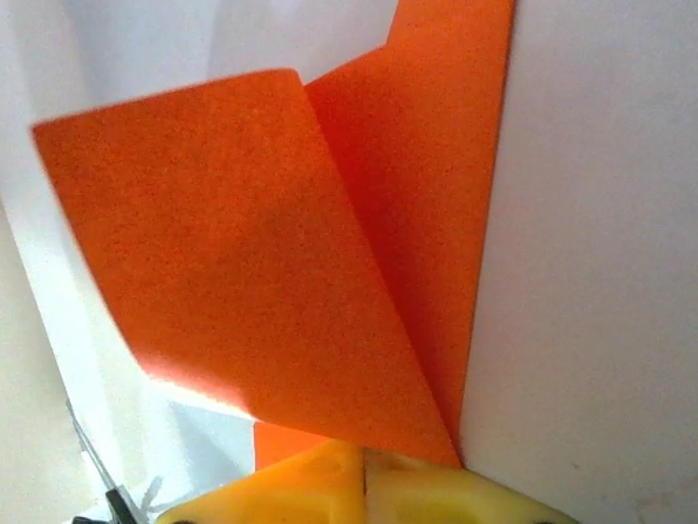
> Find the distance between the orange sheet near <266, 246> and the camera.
7.0 cm.
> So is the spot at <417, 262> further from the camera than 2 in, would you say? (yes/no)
Yes.
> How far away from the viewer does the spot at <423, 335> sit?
7.2 cm.
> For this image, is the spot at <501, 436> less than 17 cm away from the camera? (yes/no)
Yes.
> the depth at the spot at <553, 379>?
5.9 cm.
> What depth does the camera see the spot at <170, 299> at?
6.9 cm.
